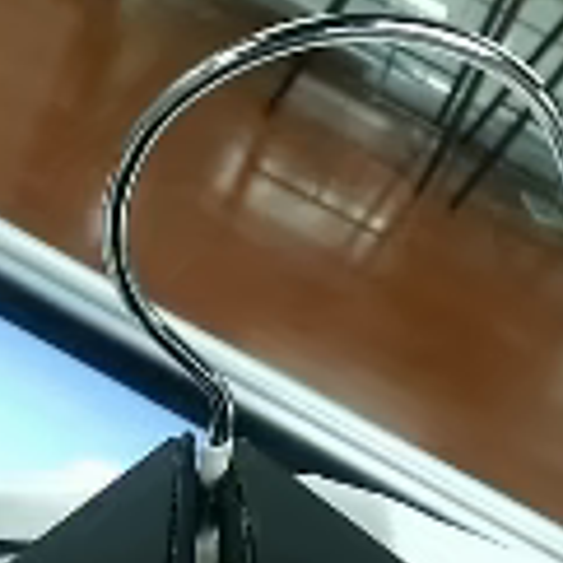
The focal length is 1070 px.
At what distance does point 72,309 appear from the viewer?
90.7cm

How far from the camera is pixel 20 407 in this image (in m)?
0.805

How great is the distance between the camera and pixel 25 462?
30.27 inches

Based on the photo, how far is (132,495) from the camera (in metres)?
0.143

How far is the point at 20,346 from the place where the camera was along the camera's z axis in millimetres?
854

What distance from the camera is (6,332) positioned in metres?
0.858

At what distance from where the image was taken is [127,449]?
83.1 cm
